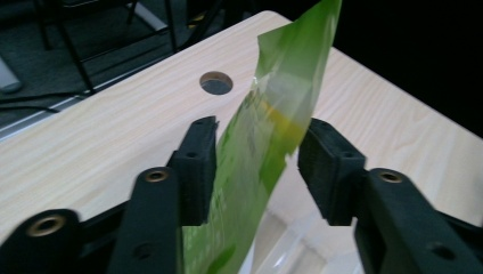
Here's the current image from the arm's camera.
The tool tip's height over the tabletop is 6.6in.
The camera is 10.2in above the tabletop.
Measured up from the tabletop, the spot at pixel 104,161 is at 0.0in.
